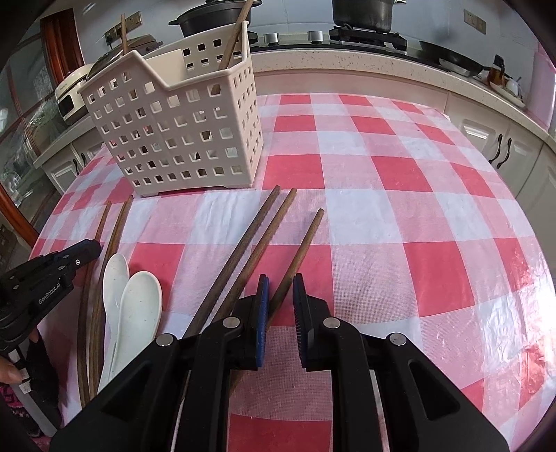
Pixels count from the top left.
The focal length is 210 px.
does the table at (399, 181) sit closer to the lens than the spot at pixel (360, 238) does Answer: no
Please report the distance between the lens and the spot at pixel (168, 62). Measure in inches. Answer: 5.1 in
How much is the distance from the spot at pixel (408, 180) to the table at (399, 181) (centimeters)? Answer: 1.1 cm
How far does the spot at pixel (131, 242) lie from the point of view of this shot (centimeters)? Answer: 17.0 cm
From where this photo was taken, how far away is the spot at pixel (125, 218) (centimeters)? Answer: 19.1 cm
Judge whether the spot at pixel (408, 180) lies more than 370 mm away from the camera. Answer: no
